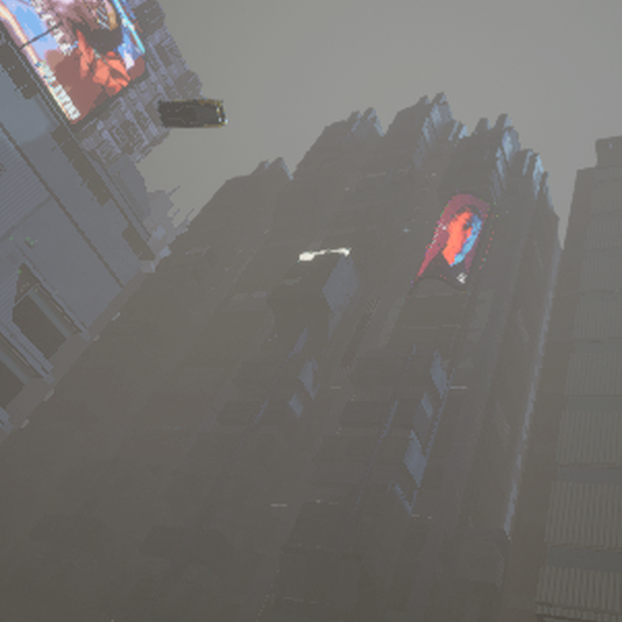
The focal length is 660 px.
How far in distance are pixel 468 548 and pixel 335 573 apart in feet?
33.7

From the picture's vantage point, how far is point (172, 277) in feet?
266

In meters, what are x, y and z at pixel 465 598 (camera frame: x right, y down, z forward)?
(10.19, 18.55, 41.94)

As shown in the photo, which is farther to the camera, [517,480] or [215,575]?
[517,480]

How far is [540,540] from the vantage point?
1702 inches

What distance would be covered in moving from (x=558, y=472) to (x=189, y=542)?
2609 cm

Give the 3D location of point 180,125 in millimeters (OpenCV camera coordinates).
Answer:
(-7409, -11018, 40368)

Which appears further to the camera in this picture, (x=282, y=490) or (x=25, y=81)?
(x=25, y=81)

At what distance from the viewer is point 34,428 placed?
67.8 meters

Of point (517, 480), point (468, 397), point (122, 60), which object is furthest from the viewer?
point (122, 60)

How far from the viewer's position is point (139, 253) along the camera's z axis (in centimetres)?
7602

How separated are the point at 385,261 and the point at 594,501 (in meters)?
37.2

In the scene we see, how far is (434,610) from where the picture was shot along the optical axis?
42308 mm

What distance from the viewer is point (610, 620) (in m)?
34.8

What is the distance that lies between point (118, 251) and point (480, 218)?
128 feet

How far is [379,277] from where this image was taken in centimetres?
6995

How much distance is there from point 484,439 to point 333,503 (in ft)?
44.9

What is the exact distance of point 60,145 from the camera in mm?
68275

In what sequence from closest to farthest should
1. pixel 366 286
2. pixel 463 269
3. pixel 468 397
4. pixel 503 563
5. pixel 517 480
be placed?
pixel 503 563, pixel 468 397, pixel 517 480, pixel 463 269, pixel 366 286

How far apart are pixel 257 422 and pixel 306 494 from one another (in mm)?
7362

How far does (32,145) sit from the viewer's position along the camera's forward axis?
216 ft

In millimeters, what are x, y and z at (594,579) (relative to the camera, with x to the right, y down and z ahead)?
(16587, 15656, 36811)

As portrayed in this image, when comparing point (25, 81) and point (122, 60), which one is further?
point (122, 60)
